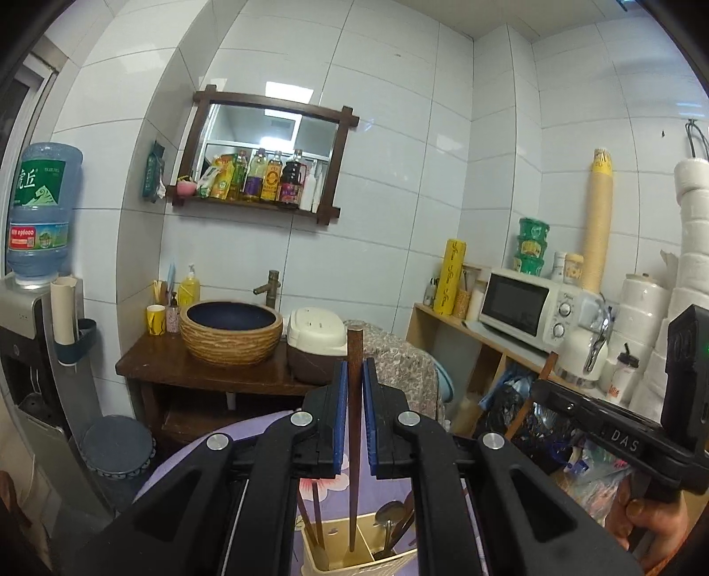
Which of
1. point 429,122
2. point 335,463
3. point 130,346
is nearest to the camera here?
point 335,463

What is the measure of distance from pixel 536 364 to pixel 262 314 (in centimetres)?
101.6

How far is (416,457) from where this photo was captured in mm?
63

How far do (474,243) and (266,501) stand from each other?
143.1cm

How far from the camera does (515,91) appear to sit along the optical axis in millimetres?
938

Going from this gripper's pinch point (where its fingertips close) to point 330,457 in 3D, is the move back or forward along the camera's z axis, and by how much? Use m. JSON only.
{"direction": "back", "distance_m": 0.067}

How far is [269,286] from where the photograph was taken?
1063mm

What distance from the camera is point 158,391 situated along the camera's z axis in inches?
28.38

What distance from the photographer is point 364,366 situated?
11.7 cm

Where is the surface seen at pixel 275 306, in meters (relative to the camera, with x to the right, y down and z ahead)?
(-0.361, 0.042, 1.200)

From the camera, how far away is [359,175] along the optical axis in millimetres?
1179

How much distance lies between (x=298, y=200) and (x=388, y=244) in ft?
1.630

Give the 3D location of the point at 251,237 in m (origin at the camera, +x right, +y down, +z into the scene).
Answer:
(-0.447, -0.260, 1.092)

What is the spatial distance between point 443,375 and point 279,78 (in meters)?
1.609

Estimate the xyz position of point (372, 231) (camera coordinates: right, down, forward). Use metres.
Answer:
(0.083, -0.316, 1.266)

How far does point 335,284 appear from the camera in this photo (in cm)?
126.7

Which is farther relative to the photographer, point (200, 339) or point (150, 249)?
point (150, 249)

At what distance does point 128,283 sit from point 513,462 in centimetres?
104.3

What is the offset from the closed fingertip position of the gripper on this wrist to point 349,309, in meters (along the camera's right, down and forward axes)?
(-0.027, 0.021, 1.190)

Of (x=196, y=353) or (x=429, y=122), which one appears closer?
(x=196, y=353)

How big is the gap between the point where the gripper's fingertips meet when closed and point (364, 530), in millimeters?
288

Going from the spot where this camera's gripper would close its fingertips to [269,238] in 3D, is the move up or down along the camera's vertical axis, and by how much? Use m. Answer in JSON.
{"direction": "up", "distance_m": 0.290}

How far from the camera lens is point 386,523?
25.1cm

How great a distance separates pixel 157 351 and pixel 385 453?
3.285ft

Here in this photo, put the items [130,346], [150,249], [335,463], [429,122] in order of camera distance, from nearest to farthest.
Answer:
[335,463], [130,346], [150,249], [429,122]

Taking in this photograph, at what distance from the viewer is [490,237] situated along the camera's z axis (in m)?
1.180
